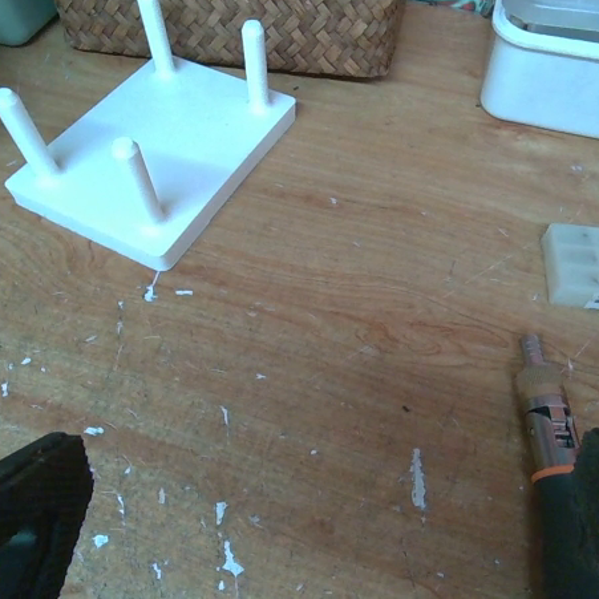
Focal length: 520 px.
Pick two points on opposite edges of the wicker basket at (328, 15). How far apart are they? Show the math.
Physical size ≈ 25.6 cm
Edge pixels: (60, 19), (400, 19)
Size in pixels = 400 − 60 = 340 px
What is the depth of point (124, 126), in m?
0.345
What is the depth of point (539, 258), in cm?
31.3
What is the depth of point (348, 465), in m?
0.241
